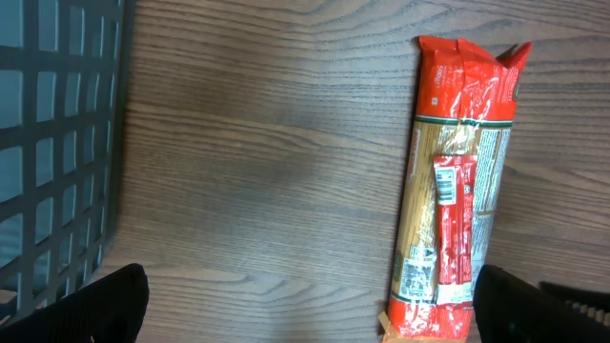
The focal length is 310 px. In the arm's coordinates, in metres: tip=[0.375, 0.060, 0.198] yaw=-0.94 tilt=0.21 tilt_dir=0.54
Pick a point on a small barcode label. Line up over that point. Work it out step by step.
Small barcode label: at (445, 171)
Where the gripper would land: (301, 155)
Error right in the image: about 0.125 m
Error up in the image: about -0.008 m
Image right, in the arm's axes = (cos(yaw), sin(yaw)) = (cos(-0.94), sin(-0.94)) = (0.590, -0.808)
Image up, in the arm's axes = (-sin(yaw), cos(yaw)) = (0.808, 0.590)
Move = error right * image right + error up * image up = 0.125 * (0.590, -0.808) + (-0.008) * (0.808, 0.590) = (0.067, -0.106) m
Target = tip + move = (0.375, 0.060) + (0.067, -0.106) = (0.442, -0.046) m
Distance to move = sqrt(0.067^2 + (-0.106)^2) = 0.125 m
Lined up to begin with (within 0.02 m)? 0.125 >= 0.02, so no
